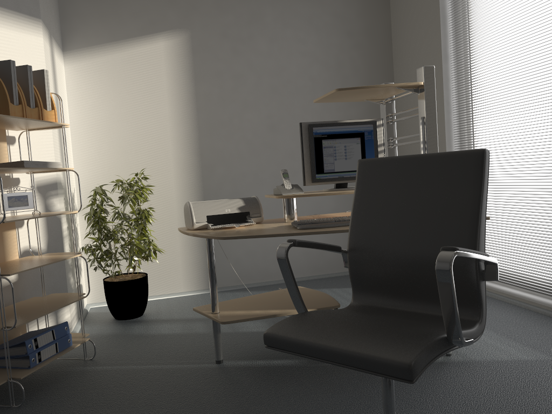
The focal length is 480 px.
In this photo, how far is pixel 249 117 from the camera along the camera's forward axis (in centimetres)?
435

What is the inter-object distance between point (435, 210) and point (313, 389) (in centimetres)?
110

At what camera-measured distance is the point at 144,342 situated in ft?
10.1

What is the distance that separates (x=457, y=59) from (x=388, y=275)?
2892mm

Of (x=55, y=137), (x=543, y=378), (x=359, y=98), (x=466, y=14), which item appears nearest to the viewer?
(x=543, y=378)

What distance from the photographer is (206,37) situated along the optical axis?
4221 mm

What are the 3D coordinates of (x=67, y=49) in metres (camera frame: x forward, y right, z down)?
(3.94, -1.72, -1.30)

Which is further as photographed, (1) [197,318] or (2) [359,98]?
(1) [197,318]

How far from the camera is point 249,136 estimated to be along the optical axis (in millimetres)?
4356

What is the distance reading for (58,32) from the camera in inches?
150

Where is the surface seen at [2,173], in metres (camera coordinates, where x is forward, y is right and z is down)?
(2.77, -1.58, -0.19)

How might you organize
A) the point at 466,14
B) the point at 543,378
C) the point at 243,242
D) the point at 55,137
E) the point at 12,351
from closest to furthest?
1. the point at 543,378
2. the point at 12,351
3. the point at 55,137
4. the point at 466,14
5. the point at 243,242

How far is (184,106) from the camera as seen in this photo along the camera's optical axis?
4.20 meters

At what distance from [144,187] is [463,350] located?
261cm

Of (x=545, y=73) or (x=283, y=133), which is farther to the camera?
(x=283, y=133)

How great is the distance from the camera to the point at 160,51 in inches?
162

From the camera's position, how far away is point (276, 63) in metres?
4.39

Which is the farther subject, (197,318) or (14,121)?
(197,318)

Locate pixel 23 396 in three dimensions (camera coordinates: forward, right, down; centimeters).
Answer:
(225, -119, 89)

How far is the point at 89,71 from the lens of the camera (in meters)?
3.99

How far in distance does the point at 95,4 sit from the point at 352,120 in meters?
2.53

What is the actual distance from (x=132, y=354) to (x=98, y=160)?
185cm

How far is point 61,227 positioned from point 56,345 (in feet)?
3.15
